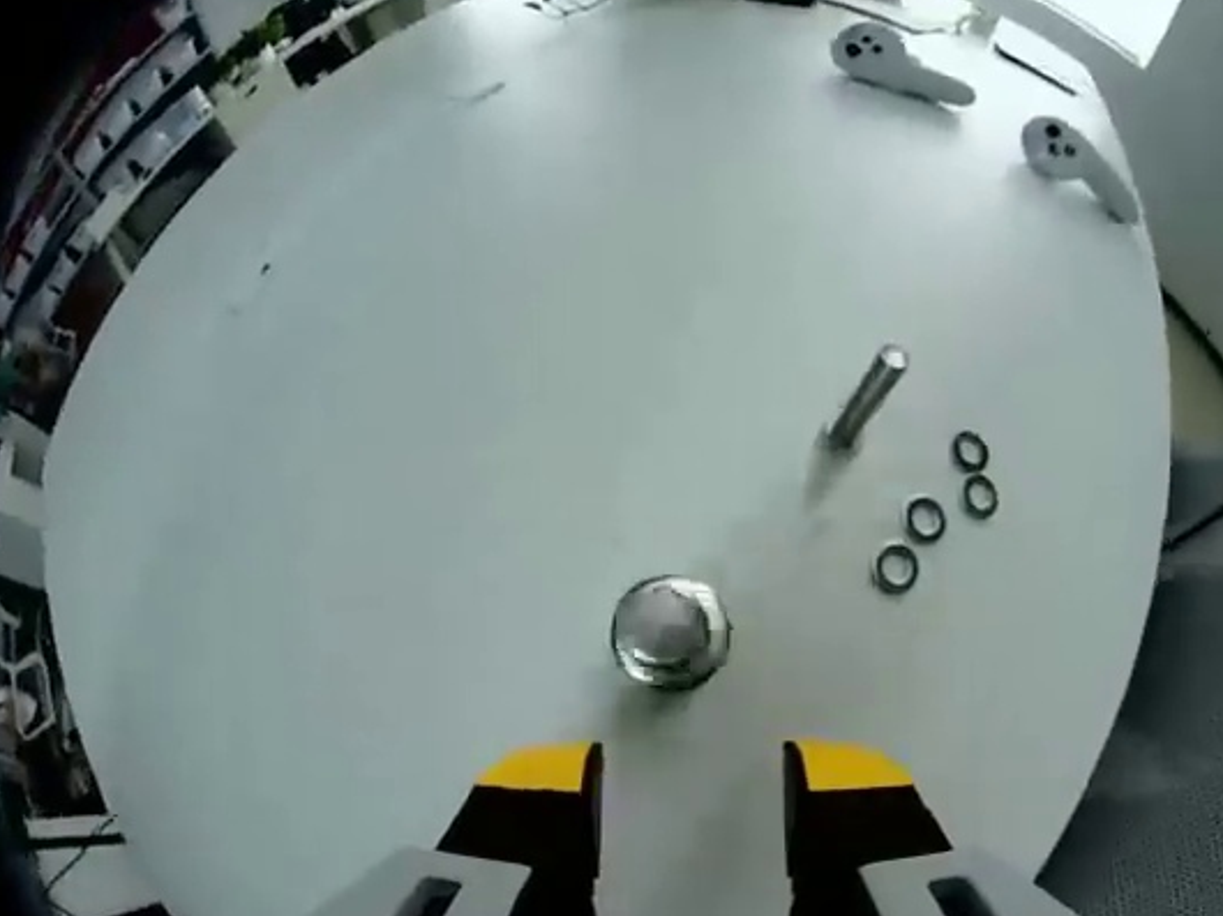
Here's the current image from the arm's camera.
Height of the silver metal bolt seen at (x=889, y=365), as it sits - 61 millimetres
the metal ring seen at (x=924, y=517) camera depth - 174 millimetres
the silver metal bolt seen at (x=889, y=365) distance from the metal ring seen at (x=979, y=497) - 90 millimetres
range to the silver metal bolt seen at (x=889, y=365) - 123 millimetres
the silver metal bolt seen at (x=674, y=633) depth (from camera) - 147 millimetres
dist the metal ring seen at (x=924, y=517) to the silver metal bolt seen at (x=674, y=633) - 106 millimetres
